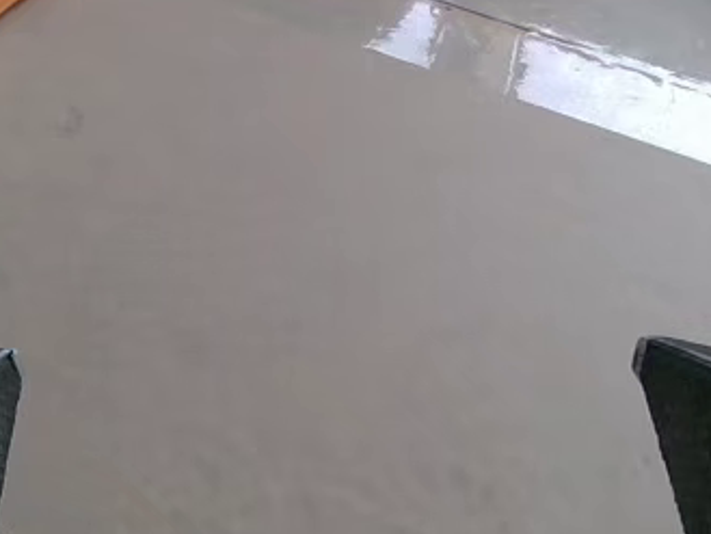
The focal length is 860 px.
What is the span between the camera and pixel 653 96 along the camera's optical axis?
277 millimetres

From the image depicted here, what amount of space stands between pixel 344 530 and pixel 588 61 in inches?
7.42

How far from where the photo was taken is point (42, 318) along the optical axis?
183 millimetres

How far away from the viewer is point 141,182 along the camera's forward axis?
8.56 inches

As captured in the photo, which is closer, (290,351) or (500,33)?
(290,351)

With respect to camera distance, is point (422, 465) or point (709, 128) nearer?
point (422, 465)

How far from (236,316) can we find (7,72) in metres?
0.115

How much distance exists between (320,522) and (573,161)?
0.135m

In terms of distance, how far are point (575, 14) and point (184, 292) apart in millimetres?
187

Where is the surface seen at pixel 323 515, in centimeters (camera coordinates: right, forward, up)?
(-0.6, 16.0, -4.7)

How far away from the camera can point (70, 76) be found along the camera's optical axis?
0.244 m

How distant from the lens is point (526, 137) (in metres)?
0.252

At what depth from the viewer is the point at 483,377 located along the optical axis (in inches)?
7.41

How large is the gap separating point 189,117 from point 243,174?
0.093 feet

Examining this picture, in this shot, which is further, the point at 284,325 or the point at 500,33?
the point at 500,33

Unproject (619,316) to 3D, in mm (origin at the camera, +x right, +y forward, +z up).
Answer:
(60, 206, -12)

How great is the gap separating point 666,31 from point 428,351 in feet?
0.583

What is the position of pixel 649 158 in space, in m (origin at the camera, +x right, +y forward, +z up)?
(0.082, 0.253, 0.031)

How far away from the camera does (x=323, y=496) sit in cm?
16.3

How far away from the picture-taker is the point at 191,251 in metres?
0.203

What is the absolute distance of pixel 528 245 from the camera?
0.719 ft
